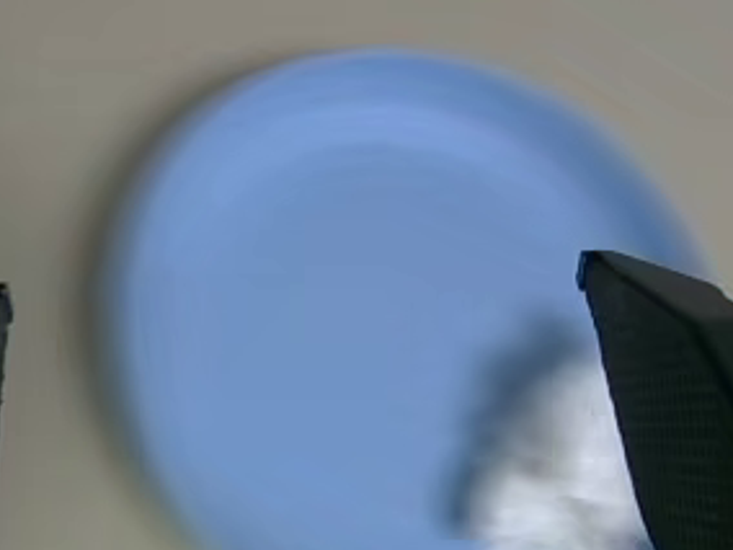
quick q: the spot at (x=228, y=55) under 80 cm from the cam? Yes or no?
Yes.

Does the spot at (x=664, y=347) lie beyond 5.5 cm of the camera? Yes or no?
Yes.

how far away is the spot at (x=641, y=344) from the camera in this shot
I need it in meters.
0.116 m.

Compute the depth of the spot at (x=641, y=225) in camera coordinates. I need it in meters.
0.383 m.

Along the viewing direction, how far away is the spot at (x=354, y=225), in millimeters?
354 mm.

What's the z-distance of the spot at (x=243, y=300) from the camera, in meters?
0.329 m.

